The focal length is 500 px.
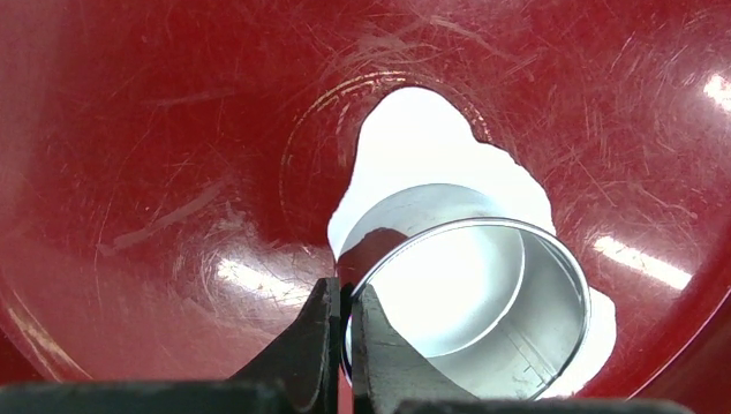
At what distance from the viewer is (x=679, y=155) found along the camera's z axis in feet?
0.57

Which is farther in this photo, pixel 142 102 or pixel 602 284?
pixel 602 284

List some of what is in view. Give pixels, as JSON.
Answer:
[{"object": "metal ring", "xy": [540, 324]}]

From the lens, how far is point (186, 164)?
0.16 m

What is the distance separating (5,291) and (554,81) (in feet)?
0.63

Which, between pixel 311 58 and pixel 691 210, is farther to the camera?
pixel 691 210

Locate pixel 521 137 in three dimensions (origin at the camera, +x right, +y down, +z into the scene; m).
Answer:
(0.050, -0.022, 0.165)

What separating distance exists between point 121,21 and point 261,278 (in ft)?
0.29

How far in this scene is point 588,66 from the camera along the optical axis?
0.16m

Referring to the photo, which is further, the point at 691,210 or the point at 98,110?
the point at 691,210

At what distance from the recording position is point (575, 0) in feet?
0.50

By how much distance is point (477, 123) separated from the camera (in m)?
0.16

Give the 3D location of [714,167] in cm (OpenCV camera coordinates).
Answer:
(12.0, -1.3, 17.7)

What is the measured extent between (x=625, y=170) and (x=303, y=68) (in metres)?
0.11

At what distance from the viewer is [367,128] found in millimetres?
157

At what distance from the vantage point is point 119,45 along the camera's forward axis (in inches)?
5.60

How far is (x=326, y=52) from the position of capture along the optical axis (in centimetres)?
15.0

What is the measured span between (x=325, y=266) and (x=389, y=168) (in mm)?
41
